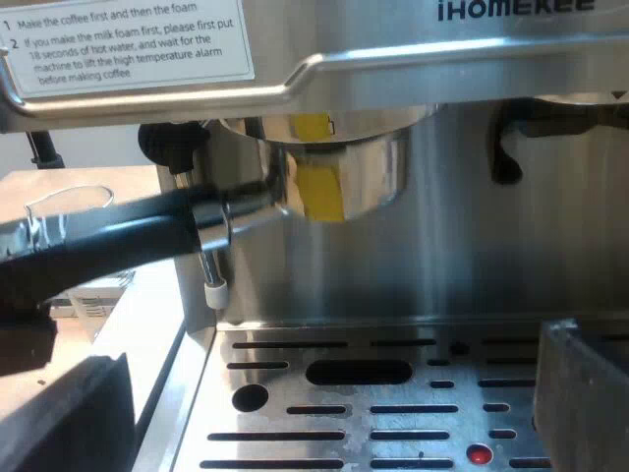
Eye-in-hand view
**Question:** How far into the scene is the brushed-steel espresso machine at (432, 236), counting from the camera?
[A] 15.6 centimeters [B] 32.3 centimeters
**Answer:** [B]

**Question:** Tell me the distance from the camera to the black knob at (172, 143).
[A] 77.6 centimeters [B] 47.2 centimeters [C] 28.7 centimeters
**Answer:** [C]

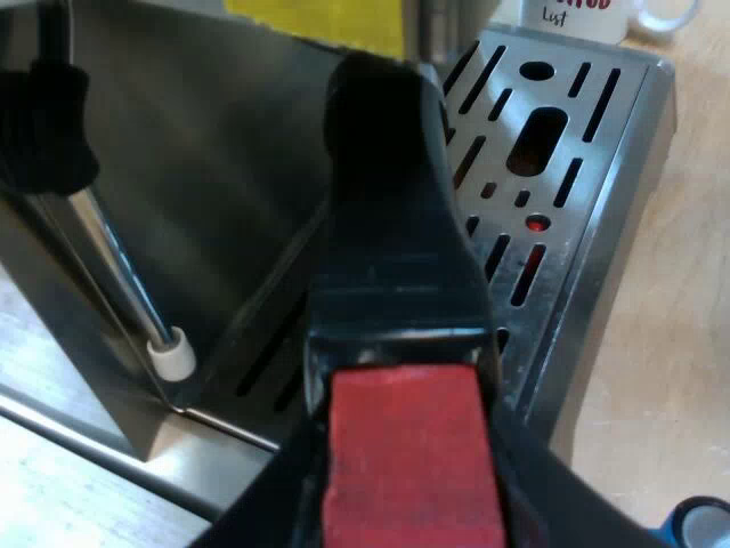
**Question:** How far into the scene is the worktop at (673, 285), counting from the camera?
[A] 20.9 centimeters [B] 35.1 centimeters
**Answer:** [B]

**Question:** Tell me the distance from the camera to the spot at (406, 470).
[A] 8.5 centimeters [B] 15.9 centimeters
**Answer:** [A]

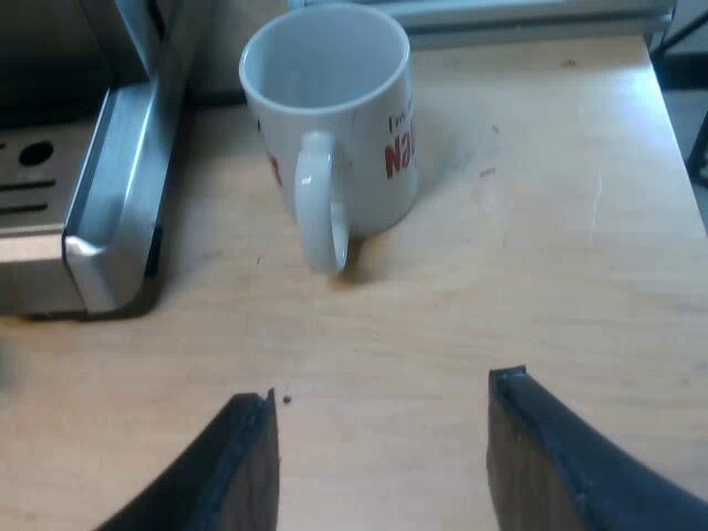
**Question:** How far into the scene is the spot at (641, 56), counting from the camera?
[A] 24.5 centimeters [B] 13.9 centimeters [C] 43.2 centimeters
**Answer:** [C]

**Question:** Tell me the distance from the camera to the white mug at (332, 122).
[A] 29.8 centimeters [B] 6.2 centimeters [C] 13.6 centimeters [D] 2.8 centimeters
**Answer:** [A]

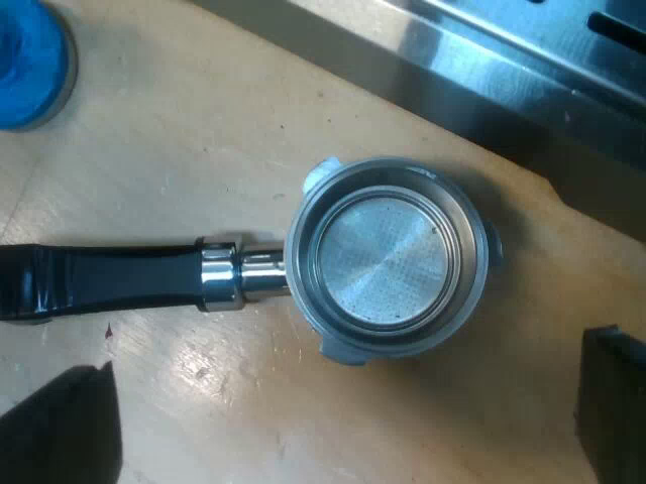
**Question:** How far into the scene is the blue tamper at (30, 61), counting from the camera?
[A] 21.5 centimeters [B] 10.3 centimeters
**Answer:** [A]

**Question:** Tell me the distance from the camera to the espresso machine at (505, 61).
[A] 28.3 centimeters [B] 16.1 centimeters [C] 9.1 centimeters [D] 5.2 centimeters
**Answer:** [B]

